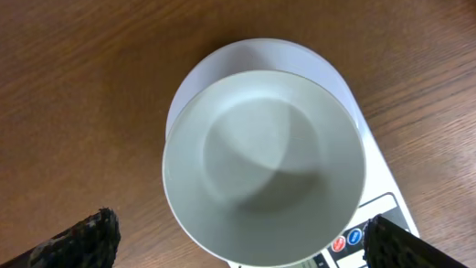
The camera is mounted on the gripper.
Distance from the end of the fingers to the white bowl at pixel (263,170), please. Use inches. No need to be exact.
5 inches

How should the jaws travel relative to themselves to get to the white scale at pixel (259,53), in inches? No need to be exact.
right 0 inches, up 1 inch and forward 6 inches

